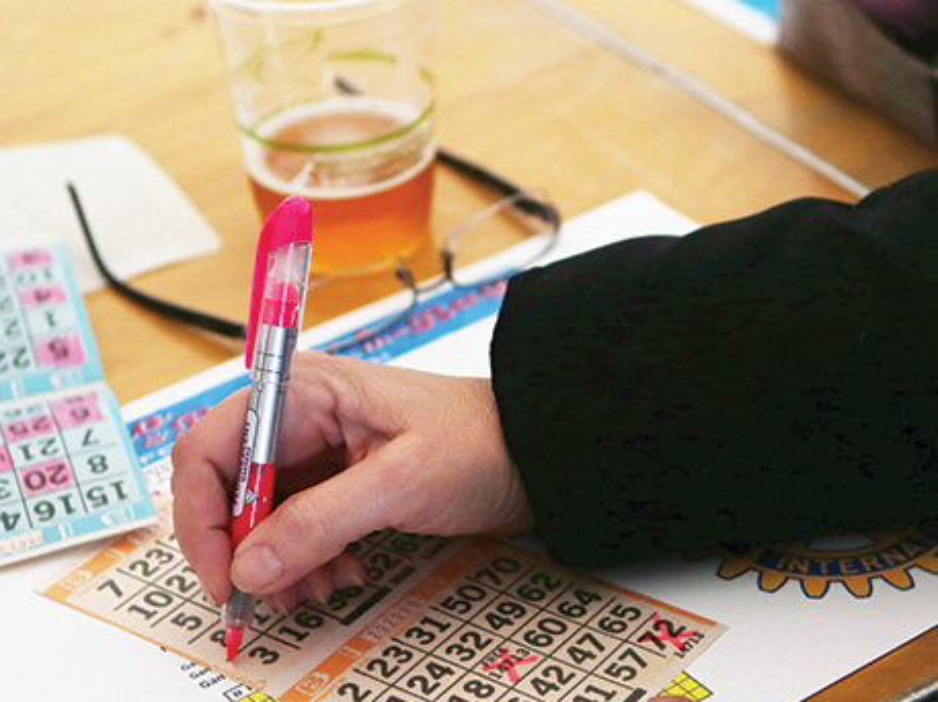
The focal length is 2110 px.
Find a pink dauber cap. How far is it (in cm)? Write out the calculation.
Location: (280, 294)
Edge pixels: (249, 366), (294, 198)
Span in pixels = sqrt((294 - 249)**2 + (366 - 198)**2) = 174 px
True span ~ 4.7 cm
Depth = focal length * true span / span in pixels = 2110 * 4.7 / 174 = 57.0 cm
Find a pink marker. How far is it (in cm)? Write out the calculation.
Location: (267, 382)
Edge pixels: (230, 657), (292, 198)
Span in pixels = sqrt((292 - 230)**2 + (657 - 198)**2) = 463 px
True span ~ 12.6 cm
Depth = focal length * true span / span in pixels = 2110 * 12.6 / 463 = 57.4 cm
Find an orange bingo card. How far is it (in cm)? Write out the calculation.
Location: (419, 647)
Edge pixels: (50, 592), (672, 678)
Span in pixels = sqrt((672 - 50)**2 + (678 - 592)**2) = 628 px
True span ~ 17.2 cm
Depth = focal length * true span / span in pixels = 2110 * 17.2 / 628 = 57.8 cm
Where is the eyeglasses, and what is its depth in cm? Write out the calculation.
Location: (401, 269)
Edge pixels: (113, 290), (557, 224)
Span in pixels = sqrt((557 - 113)**2 + (290 - 224)**2) = 449 px
True span ~ 15.9 cm
Depth = focal length * true span / span in pixels = 2110 * 15.9 / 449 = 74.7 cm
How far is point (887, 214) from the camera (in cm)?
59.7
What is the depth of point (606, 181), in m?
0.767
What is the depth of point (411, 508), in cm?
58.3
